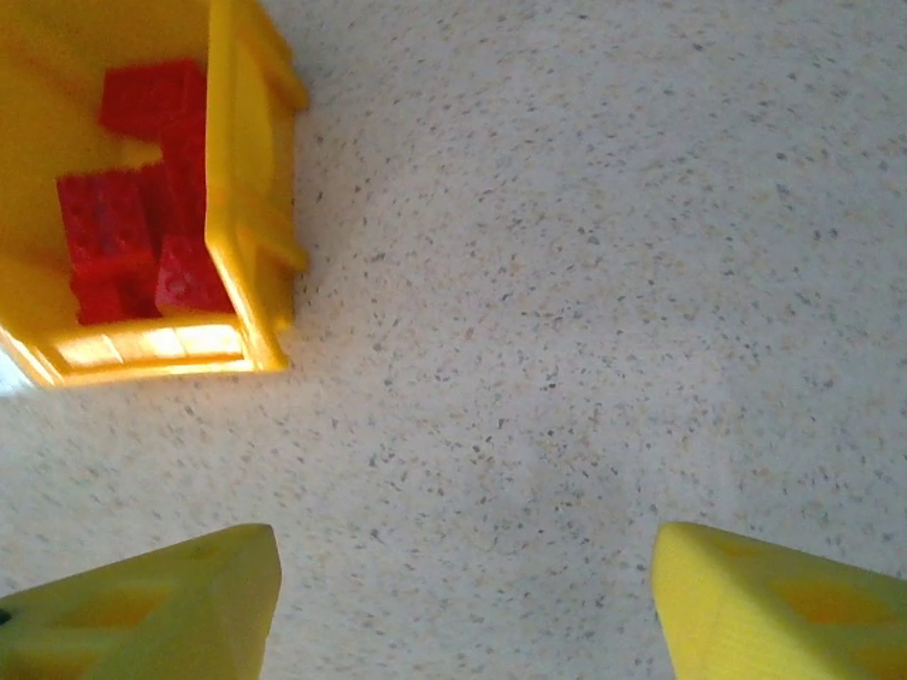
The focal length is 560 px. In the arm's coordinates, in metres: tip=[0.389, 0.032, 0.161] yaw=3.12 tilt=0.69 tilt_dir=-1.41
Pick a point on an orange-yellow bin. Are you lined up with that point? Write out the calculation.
Orange-yellow bin: at (58, 46)
Spot straight below the gripper: (514, 501)
Offset right in the image ≈ -0.210 m
Offset up in the image ≈ 0.217 m
Image right, in the arm's axes = (cos(yaw), sin(yaw)) = (cos(3.12), sin(3.12)) = (-1.000, 0.022)
Image up, in the arm's axes = (-sin(yaw), cos(yaw)) = (-0.022, -1.000)
Move = offset right · image right + offset up · image up = -0.210 · (-1.000, 0.022) + 0.217 · (-0.022, -1.000) = (0.205, -0.222) m
New position = tip + move = (0.389, 0.032) + (0.205, -0.222) = (0.594, -0.190) m
Distance to move = √(0.205² + (-0.222)²) = 0.302 m
Lined up (within 0.02 m)? 0.302 ≥ 0.02, so no
